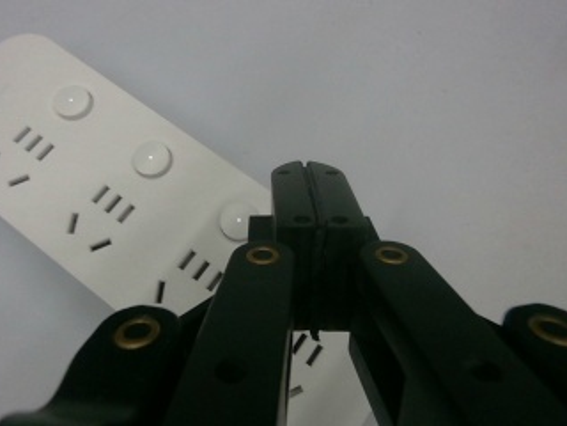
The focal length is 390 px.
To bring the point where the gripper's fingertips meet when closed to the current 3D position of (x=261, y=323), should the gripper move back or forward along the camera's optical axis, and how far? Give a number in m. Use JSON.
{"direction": "back", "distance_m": 0.051}

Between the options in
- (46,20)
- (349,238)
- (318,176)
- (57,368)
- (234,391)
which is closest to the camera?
(234,391)

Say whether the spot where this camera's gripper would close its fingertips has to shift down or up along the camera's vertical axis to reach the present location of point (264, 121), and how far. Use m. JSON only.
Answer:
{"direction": "up", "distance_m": 0.047}

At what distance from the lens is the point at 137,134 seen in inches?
5.96

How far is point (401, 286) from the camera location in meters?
0.07

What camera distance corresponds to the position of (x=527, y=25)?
0.21 m

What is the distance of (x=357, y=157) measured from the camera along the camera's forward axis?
0.18 metres

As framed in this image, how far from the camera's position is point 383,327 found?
0.07m

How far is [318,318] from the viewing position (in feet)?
0.29

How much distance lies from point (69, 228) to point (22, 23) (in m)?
0.14

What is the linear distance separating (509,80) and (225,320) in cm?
20.8

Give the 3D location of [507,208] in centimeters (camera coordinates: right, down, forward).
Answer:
(10.5, -0.2, 18.1)

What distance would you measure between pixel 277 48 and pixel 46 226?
139 mm

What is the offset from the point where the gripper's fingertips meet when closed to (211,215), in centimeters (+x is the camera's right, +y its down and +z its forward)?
(-3.5, -0.1, 3.1)

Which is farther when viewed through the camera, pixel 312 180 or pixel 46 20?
pixel 46 20

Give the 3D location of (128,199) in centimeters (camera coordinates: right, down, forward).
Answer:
(-5.8, -0.5, 14.4)

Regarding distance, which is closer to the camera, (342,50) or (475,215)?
(475,215)

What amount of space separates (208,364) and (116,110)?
132mm

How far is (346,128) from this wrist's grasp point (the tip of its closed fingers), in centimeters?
9.2

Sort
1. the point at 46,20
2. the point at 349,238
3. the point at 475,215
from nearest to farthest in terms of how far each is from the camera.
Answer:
the point at 349,238, the point at 475,215, the point at 46,20

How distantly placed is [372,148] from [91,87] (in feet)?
0.42

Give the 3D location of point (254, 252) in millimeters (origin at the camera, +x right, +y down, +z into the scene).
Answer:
(-6, 8, 77)

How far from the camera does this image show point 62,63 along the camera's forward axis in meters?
0.16

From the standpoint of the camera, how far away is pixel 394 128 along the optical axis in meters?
0.19

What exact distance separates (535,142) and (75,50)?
9.40 inches

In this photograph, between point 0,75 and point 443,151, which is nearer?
point 0,75

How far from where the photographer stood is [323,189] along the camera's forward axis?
0.320 ft
